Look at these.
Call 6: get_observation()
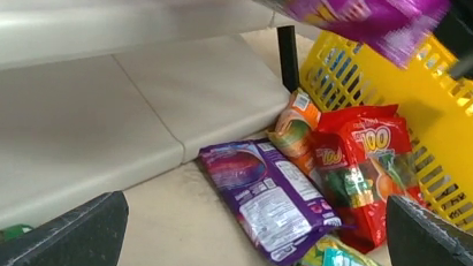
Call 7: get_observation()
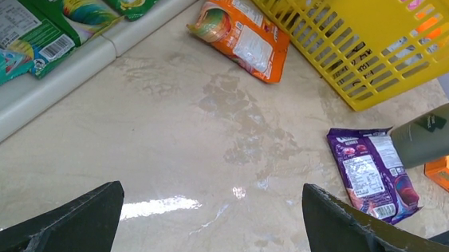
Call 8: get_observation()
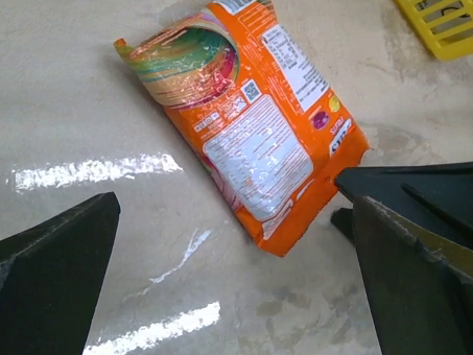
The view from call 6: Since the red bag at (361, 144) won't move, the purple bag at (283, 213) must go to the right in the image to meet it.
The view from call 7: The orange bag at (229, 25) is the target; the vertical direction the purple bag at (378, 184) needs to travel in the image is up.
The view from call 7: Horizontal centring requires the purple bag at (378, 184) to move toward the left.
